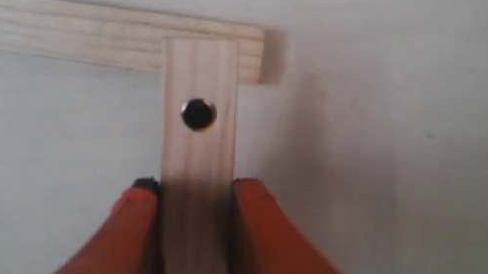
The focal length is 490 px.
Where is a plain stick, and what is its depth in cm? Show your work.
Location: (64, 32)
Endpoints: (80, 60), (88, 3)
Size in the image = √((88 − 80)² + (60 − 3)²) = 58 px
Actual size ≈ 1.8 cm
Depth = focal length × actual size ÷ size in the image = 490 × 1.8 ÷ 58 = 15.2 cm
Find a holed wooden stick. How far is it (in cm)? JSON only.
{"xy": [199, 166], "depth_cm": 10.4}
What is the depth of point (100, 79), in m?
0.15
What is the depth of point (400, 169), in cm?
15.1
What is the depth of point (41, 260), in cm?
15.6
